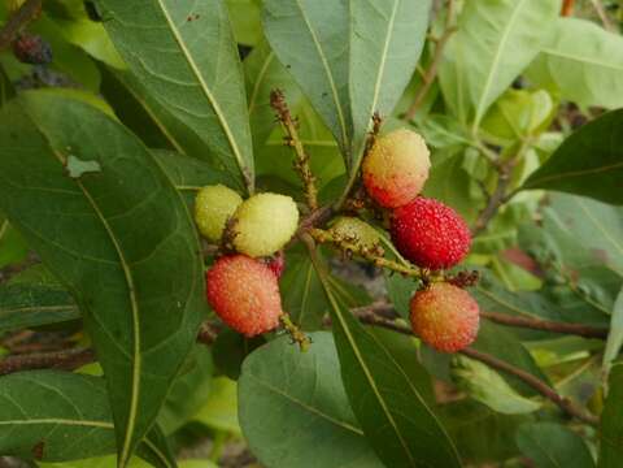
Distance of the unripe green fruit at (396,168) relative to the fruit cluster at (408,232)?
0.6 inches
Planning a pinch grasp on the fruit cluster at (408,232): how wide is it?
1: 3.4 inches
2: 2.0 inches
2: 2.0 inches
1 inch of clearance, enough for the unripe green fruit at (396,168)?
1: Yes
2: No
1: Yes
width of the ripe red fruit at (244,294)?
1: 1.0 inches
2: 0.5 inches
2: 0.5 inches
